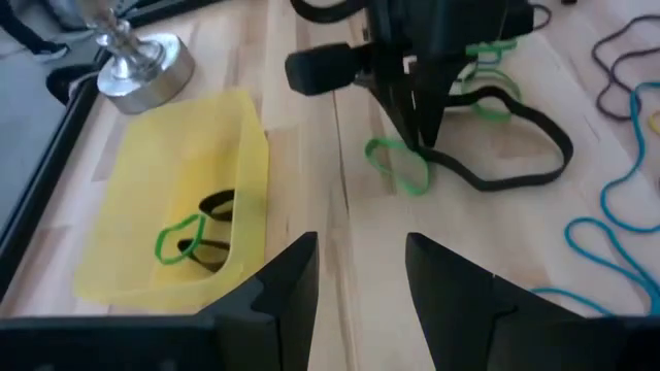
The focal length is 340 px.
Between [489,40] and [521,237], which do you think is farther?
[521,237]

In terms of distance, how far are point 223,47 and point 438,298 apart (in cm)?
49.4

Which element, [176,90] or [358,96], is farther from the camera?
[176,90]

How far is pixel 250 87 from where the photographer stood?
0.414 m

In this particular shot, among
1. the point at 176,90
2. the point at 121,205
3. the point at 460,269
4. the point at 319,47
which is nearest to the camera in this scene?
the point at 460,269

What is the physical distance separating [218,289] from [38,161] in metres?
0.360

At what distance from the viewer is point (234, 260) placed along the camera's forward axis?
8.85 inches

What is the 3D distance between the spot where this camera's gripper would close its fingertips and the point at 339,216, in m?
0.178

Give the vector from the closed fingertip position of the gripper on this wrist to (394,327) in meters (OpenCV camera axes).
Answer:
(0.033, 0.077, 0.121)

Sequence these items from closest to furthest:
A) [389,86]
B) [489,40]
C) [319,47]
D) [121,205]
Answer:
1. [489,40]
2. [319,47]
3. [389,86]
4. [121,205]

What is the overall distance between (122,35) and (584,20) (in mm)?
526

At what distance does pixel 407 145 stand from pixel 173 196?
0.798 feet

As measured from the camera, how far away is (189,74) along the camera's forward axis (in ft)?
1.501

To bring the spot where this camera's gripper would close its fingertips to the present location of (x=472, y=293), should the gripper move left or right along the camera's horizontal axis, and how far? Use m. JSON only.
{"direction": "right", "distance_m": 0.018}

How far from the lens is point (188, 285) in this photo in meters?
0.214

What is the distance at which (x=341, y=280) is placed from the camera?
0.258 m

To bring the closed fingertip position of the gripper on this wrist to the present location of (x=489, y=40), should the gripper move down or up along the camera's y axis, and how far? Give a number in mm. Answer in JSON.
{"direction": "up", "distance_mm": 106}

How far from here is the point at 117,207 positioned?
0.287 metres

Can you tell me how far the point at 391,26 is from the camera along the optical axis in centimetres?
22.7

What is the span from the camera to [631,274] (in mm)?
212

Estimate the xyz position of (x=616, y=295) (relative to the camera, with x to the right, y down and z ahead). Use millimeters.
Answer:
(179, 67, 208)

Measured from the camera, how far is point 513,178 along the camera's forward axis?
0.857 feet

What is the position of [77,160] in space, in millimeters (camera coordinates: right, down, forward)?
(-329, -37, 426)

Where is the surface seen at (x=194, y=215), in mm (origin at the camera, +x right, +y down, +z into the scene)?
(-126, 25, 304)

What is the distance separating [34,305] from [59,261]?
0.044 metres

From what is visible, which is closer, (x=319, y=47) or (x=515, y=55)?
(x=319, y=47)

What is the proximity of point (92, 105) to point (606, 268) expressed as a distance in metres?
0.622
